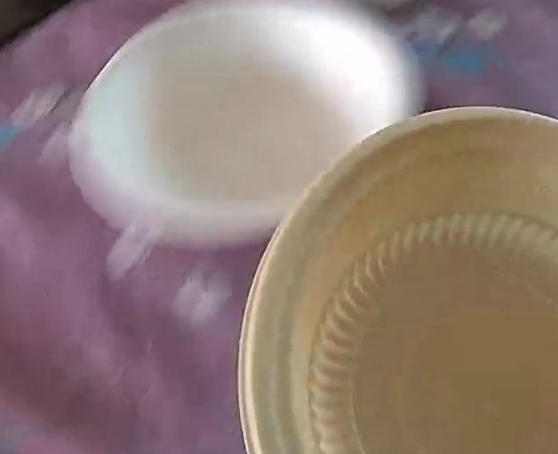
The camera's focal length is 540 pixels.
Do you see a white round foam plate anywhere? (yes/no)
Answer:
Yes
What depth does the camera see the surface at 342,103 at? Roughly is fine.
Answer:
23 cm.
